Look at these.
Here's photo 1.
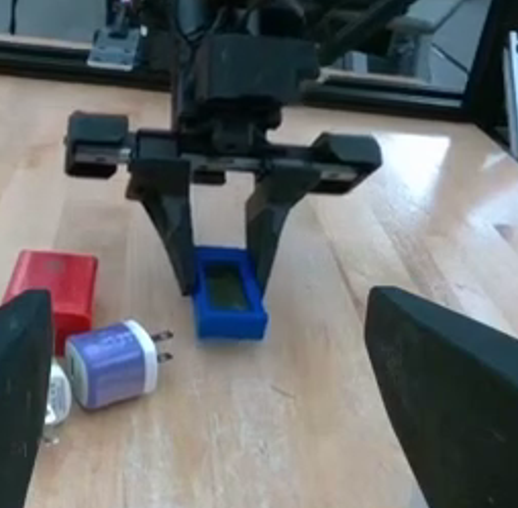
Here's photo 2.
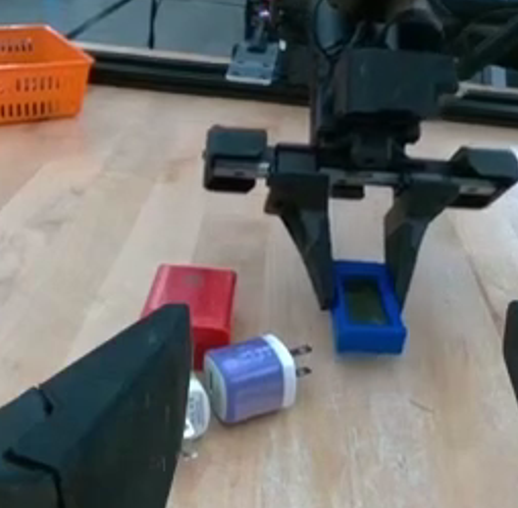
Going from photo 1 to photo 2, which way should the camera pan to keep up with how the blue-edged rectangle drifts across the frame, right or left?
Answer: Right.
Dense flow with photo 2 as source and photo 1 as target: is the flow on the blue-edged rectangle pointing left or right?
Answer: Left.
